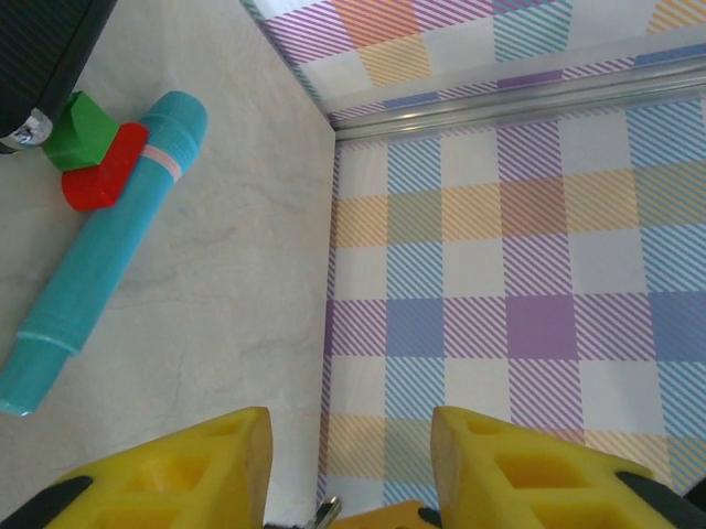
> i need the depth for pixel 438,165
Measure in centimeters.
70.5 cm
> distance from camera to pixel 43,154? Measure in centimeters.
25.3 cm
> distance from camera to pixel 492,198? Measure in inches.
26.1 in
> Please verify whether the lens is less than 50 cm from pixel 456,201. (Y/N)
N
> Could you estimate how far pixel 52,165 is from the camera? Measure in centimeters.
25.8 cm
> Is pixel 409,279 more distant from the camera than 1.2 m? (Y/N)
N
